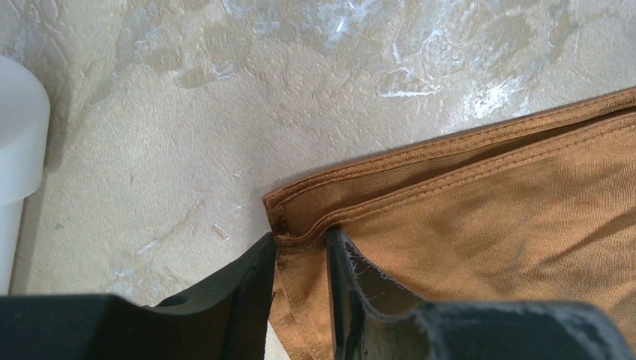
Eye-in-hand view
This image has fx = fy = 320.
The spot at (79, 232) is at a depth of 14.7 cm.
Compared with the spot at (241, 326), the spot at (514, 261) is farther from the lens by 9.6 cm.
Straight-line distance, the spot at (79, 232) to the spot at (514, 261): 20.9 cm.
From the viewpoint of this photo, the spot at (304, 221) is 14.9 cm away.
The spot at (541, 242) is at a depth of 15.8 cm.
The spot at (241, 326) and the spot at (580, 139) sit about 15.7 cm from each other.
From the lens, the spot at (580, 139) is about 14.0 cm away.
The distance from the camera to the spot at (35, 58) is 12.1 cm.
